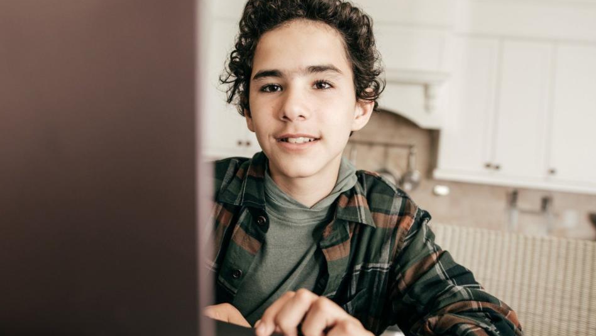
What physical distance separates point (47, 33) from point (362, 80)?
0.91 metres

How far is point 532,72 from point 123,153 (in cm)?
363

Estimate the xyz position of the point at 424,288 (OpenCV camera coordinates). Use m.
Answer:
(0.20, 0.19, 0.78)

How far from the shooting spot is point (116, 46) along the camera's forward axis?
221 mm

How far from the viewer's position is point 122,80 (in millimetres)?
220

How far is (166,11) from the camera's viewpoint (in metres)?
0.21

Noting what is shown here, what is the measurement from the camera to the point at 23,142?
263 mm

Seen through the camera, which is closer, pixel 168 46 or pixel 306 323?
pixel 168 46

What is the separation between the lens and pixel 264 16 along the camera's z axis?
1.08m

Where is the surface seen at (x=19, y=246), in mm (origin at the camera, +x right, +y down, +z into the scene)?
(-153, 43, 270)

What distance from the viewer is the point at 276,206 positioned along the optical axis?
0.93m

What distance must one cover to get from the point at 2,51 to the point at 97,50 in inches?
3.1

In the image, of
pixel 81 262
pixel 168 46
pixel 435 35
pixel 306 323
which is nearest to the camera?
pixel 168 46

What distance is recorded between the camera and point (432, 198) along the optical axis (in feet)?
11.8

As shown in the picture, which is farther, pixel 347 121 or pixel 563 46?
pixel 563 46

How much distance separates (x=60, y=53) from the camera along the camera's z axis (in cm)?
24

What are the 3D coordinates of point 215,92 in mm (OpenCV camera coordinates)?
(-586, -532, 3497)

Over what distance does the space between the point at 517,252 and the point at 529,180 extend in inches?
98.2

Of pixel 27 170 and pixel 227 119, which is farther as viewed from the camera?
pixel 227 119

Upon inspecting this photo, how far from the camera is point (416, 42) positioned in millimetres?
3274

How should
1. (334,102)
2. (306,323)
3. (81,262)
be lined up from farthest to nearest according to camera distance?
(334,102), (306,323), (81,262)

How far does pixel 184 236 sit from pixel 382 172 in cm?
340

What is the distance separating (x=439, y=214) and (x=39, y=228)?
3.55m
